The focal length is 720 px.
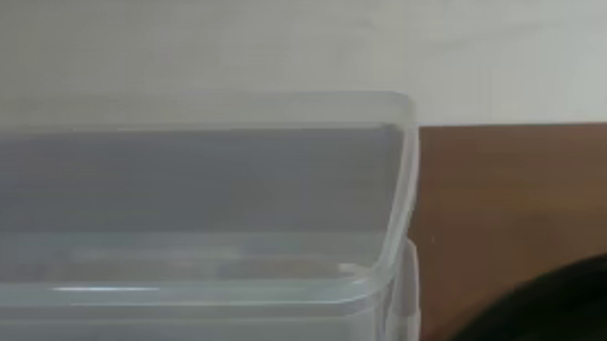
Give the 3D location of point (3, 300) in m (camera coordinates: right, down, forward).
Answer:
(-0.102, 0.046, 0.270)

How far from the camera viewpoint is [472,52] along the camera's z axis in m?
0.586

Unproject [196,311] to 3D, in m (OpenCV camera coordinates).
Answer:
(-0.036, 0.048, 0.254)

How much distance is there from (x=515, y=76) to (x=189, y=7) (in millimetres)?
265

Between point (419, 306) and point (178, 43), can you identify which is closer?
point (419, 306)

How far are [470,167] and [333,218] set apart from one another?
15.0 cm

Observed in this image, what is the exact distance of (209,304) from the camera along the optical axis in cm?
24.7

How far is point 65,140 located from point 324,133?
15.1 cm

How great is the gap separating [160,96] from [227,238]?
219 mm

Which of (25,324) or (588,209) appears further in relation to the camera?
(588,209)

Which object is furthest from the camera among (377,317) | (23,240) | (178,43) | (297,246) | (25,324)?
(178,43)

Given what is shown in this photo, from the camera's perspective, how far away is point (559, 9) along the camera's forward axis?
0.560m

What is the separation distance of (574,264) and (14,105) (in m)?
0.496

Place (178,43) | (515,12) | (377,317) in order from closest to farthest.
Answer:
1. (377,317)
2. (515,12)
3. (178,43)

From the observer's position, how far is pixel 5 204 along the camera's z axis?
1.592 feet

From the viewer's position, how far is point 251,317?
0.250 meters

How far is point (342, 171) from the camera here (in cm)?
42.2

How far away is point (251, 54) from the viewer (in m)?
0.618

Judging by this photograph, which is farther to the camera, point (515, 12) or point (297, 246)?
point (515, 12)

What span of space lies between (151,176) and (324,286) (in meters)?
0.237

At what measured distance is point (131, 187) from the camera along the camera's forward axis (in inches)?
18.21

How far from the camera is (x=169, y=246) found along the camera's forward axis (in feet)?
1.534

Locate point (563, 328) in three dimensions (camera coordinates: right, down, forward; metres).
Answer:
(0.135, 0.082, 0.352)
